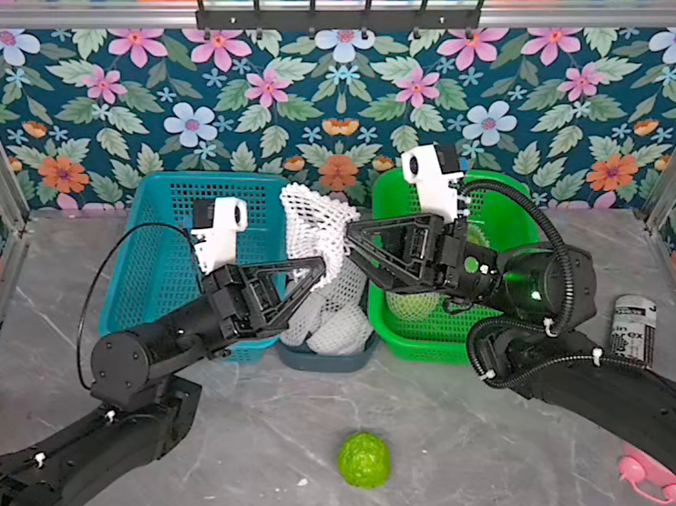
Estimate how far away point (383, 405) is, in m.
0.98
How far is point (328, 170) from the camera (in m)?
1.19
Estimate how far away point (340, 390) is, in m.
1.00
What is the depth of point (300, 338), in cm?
102.6
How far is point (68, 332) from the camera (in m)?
1.06
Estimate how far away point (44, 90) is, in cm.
106.2
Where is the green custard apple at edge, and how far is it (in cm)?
(364, 460), 86.6 cm
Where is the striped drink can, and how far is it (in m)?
(636, 315), 1.044 m
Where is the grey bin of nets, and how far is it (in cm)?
(291, 357), 101.1 cm
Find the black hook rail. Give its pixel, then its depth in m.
(258, 17), 0.940 m
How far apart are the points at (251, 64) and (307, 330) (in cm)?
42.2
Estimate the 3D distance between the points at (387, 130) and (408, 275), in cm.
59.8
